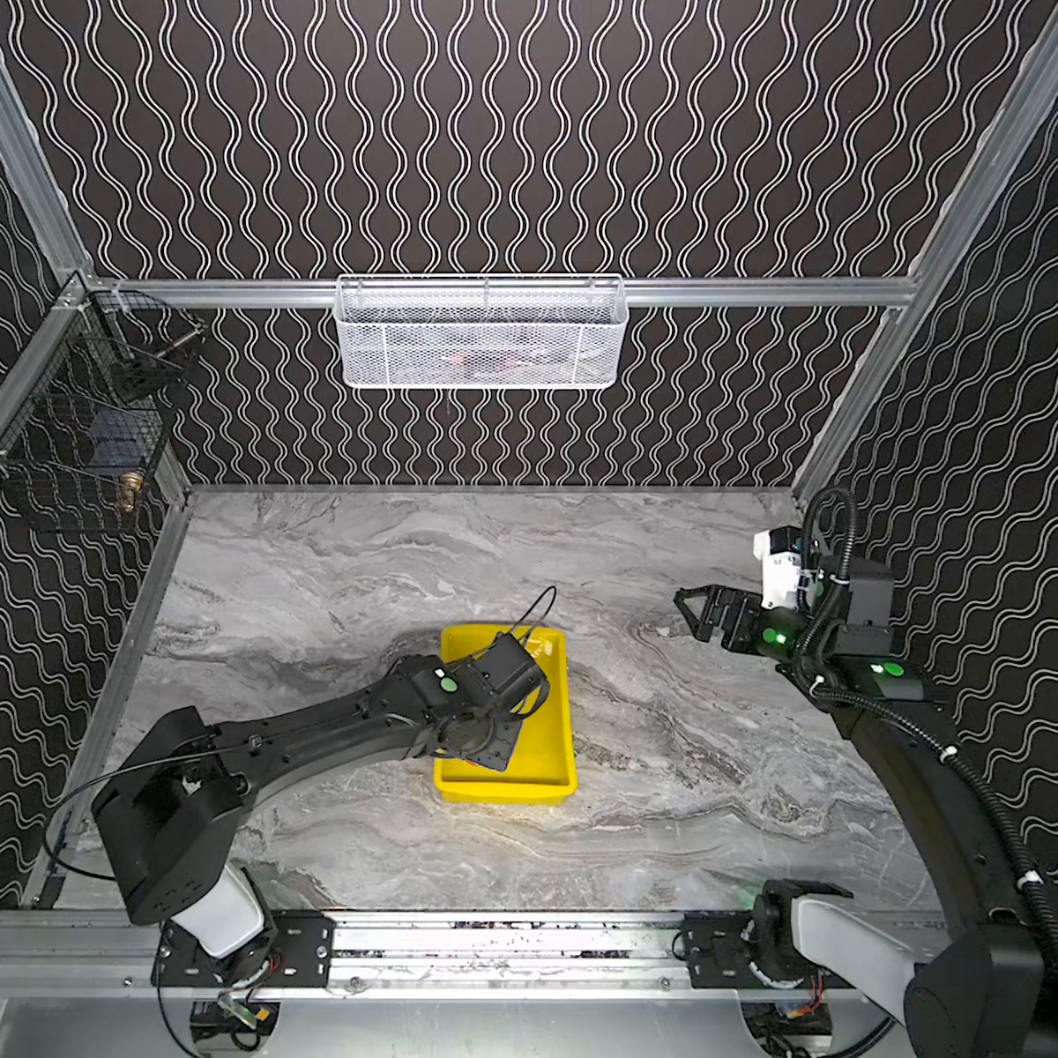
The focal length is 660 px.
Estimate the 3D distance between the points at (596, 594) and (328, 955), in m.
0.637
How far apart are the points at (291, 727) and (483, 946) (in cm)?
45.0
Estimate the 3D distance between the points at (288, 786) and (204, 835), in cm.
7.3
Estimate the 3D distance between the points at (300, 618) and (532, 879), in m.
0.518
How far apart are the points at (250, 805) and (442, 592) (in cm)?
64.9
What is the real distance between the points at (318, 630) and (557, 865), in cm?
49.2
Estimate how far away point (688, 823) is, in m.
0.856
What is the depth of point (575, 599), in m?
1.077
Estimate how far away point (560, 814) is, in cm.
86.2
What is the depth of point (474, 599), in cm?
107.6
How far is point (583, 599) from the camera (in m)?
1.081
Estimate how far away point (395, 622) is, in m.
1.049
